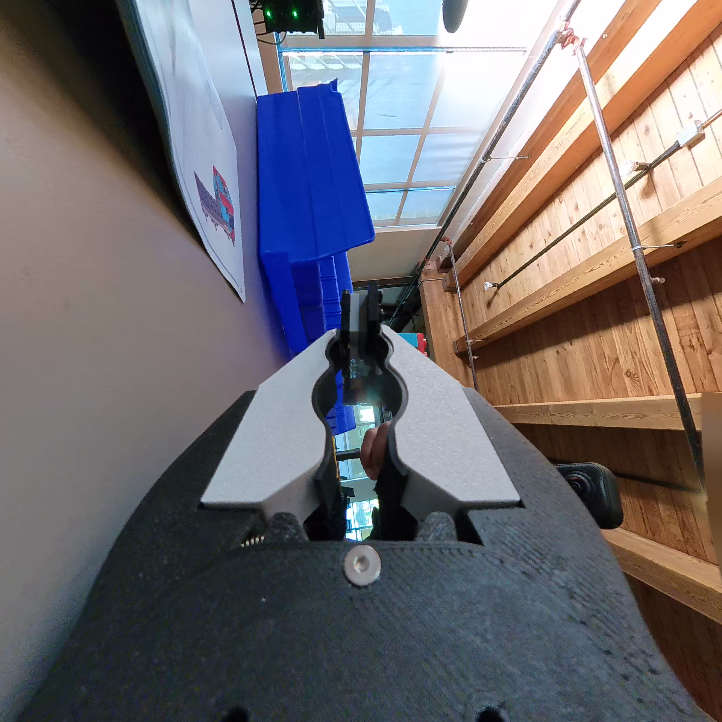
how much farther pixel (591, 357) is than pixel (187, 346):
2.90 m
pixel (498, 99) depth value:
2.84 m
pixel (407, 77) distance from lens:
2.60 m
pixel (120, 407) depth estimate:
0.08 m
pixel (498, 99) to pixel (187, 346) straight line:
3.91 m
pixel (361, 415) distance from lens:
4.83 m
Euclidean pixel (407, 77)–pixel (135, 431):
3.54 m
